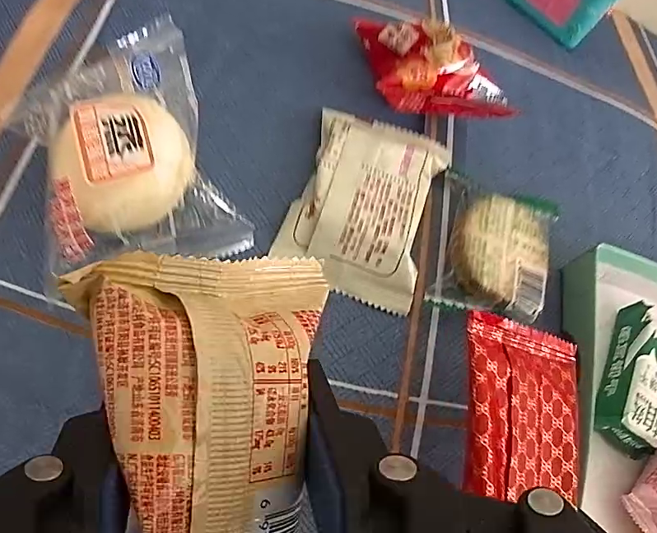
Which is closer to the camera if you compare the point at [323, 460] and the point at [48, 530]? the point at [48, 530]
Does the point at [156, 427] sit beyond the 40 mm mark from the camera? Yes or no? yes
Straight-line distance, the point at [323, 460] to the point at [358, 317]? 129 mm
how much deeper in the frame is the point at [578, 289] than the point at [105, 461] 156 mm
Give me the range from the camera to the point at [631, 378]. 213 mm
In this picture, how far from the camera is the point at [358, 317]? 215 mm
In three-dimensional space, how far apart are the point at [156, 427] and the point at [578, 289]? 218 mm
